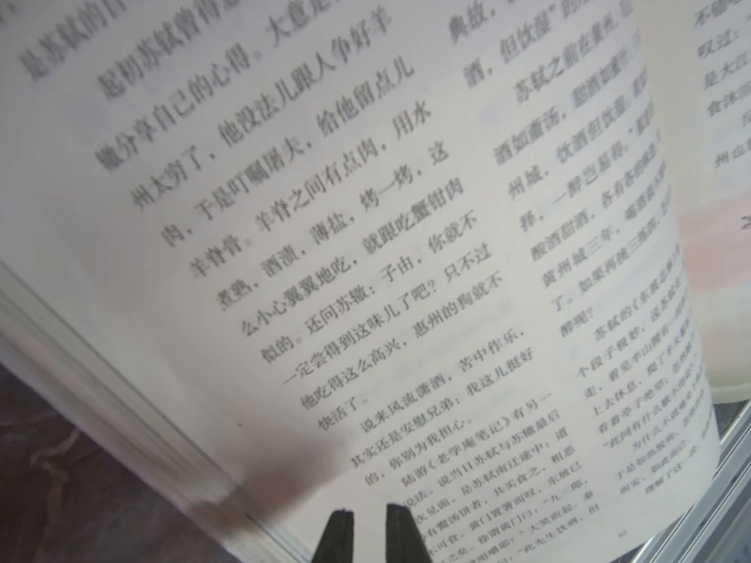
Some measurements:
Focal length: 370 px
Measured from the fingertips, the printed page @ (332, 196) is 7.6 cm away.
